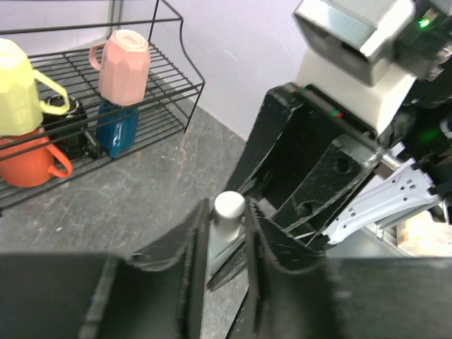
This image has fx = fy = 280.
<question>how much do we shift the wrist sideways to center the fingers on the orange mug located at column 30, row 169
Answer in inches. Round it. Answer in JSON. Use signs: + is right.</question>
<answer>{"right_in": -13}</answer>
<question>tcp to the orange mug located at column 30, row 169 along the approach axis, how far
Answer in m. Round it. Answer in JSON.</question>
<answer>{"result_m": 0.21}</answer>
